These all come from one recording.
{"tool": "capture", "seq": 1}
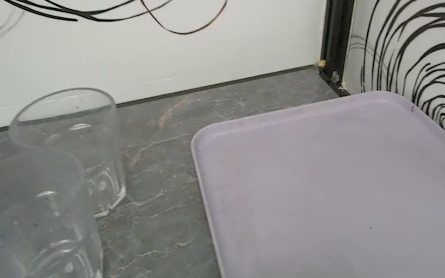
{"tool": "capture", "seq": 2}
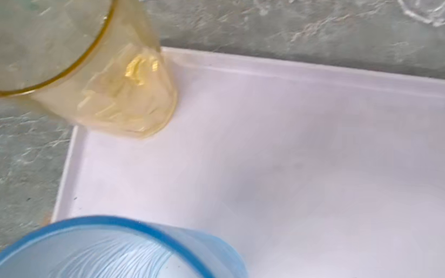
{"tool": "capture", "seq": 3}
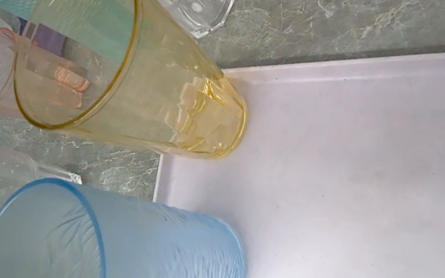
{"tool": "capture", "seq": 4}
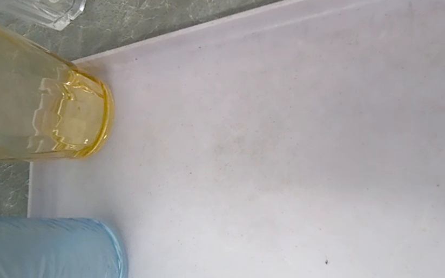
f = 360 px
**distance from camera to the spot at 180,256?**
Around 9.0 in

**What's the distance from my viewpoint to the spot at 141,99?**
Around 10.2 in

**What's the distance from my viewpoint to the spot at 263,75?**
Around 8.5 in

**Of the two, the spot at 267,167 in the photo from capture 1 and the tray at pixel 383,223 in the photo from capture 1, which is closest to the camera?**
The tray at pixel 383,223 in the photo from capture 1

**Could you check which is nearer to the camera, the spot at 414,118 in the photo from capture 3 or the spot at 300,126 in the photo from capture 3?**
The spot at 414,118 in the photo from capture 3

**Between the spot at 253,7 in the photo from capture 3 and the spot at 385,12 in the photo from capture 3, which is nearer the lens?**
The spot at 385,12 in the photo from capture 3

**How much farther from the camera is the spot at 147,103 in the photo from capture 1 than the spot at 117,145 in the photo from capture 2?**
8.1 in

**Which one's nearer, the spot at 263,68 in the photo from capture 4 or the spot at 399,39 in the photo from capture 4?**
The spot at 399,39 in the photo from capture 4

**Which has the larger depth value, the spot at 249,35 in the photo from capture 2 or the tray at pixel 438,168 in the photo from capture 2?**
The spot at 249,35 in the photo from capture 2

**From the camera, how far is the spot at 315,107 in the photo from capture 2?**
Around 10.4 in

